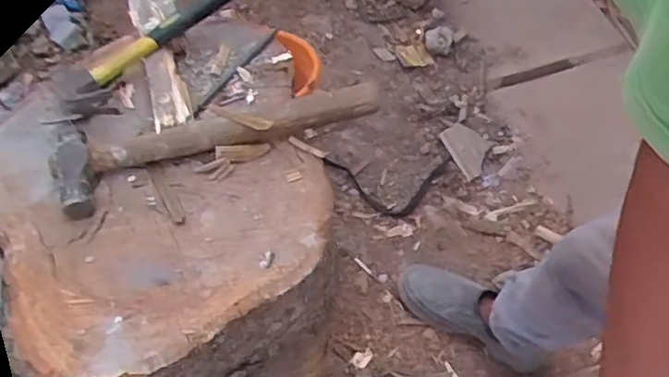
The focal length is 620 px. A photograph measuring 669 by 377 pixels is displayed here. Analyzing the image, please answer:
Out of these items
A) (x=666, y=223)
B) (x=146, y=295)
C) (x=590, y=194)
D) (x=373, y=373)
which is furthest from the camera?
(x=590, y=194)

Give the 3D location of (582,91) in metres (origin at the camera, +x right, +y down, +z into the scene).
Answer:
(0.580, -0.228, 1.443)

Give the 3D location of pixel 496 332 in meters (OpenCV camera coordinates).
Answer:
(0.252, 0.224, 0.962)

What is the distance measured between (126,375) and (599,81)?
4.263ft

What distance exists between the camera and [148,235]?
55.6 centimetres

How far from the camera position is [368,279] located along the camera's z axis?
3.745 ft

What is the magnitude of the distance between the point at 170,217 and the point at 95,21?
1.096m

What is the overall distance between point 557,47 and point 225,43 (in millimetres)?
1122

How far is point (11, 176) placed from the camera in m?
0.573

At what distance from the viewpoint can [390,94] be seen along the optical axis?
4.657 ft

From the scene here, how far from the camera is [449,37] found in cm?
155.1

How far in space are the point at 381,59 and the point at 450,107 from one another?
0.672 ft

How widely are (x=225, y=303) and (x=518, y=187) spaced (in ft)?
3.066

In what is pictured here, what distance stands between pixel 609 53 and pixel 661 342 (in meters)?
1.326

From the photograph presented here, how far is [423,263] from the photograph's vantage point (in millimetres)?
1131

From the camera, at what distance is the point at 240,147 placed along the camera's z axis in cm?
61.0

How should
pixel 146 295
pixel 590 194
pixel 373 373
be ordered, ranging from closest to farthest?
pixel 146 295, pixel 373 373, pixel 590 194

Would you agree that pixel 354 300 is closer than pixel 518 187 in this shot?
Yes

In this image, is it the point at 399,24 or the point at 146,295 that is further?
the point at 399,24

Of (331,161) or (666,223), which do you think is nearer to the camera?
(666,223)

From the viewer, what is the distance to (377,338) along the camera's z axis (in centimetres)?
108.2

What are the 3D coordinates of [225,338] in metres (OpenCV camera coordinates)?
(-0.094, 0.129, 0.532)

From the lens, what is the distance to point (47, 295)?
0.516 meters
